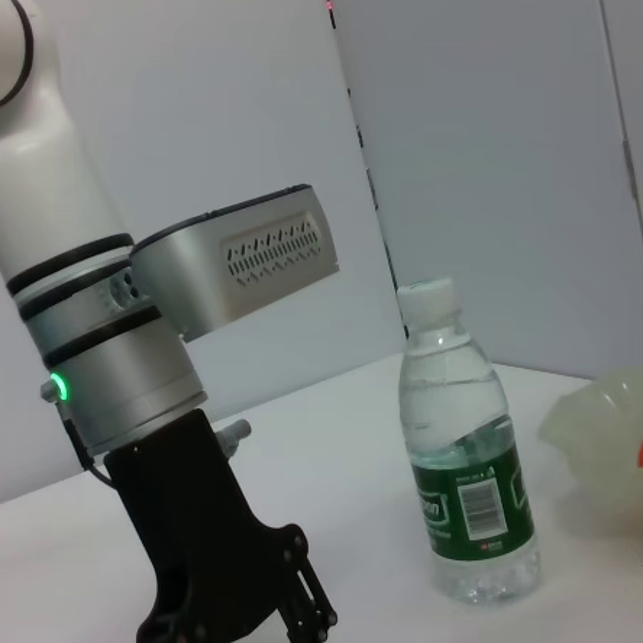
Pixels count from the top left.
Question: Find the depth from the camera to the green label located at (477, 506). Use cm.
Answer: 46.8cm.

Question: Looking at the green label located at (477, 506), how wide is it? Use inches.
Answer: 2.2in.

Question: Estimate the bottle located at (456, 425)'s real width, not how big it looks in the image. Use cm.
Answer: 5.7cm.

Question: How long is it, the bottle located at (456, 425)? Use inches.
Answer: 7.0in.

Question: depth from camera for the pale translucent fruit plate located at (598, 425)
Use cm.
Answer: 59.9cm.

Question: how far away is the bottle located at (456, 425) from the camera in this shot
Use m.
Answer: 0.465m.

